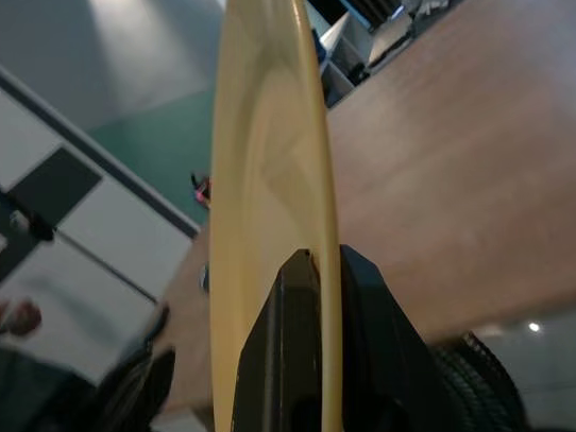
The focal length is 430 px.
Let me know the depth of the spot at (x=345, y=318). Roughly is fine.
The spot at (x=345, y=318) appears at a camera distance of 3 inches.

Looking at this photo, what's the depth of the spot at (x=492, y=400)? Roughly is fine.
From the look of it, the spot at (x=492, y=400) is 22 inches from the camera.

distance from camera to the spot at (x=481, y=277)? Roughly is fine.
The range from the camera to the spot at (x=481, y=277) is 11 inches.

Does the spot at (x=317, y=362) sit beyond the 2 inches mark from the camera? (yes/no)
yes

